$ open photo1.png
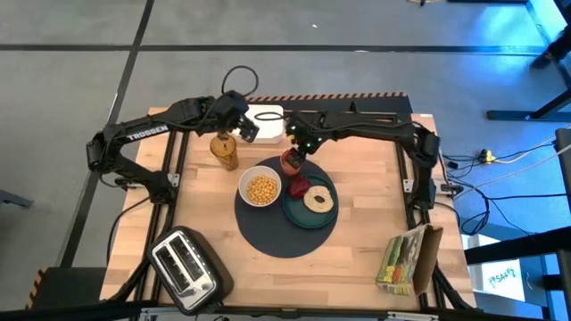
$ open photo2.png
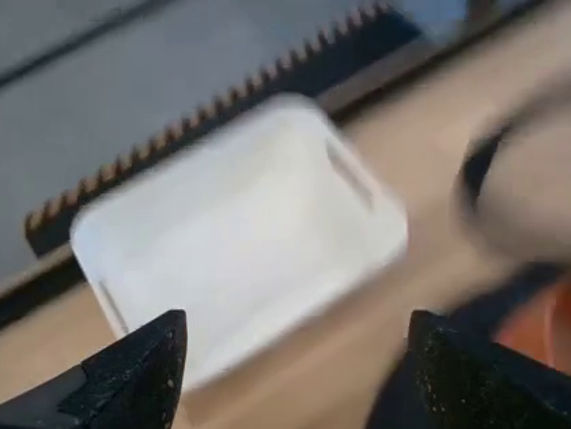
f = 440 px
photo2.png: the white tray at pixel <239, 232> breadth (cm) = 20.0
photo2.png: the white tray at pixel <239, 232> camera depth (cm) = 37.8
